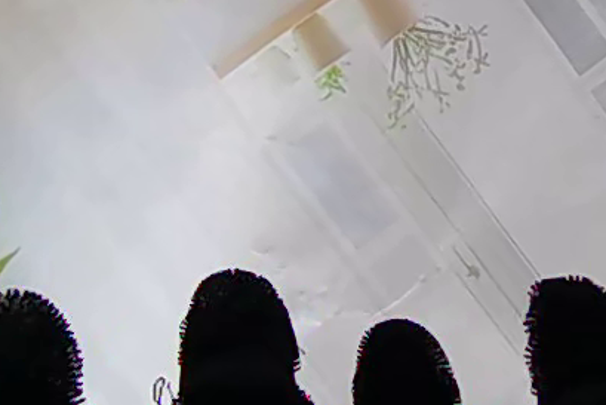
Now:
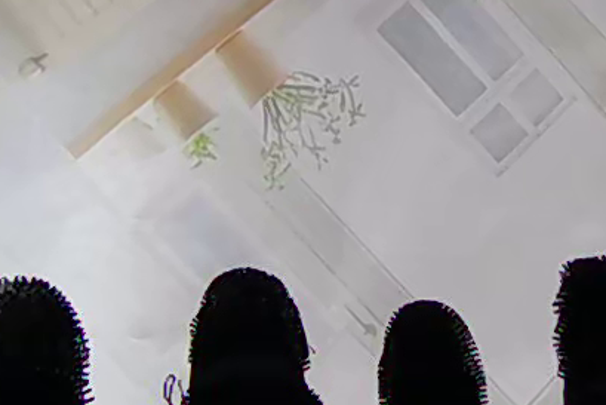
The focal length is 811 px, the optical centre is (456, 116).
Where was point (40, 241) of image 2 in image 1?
[182, 152]
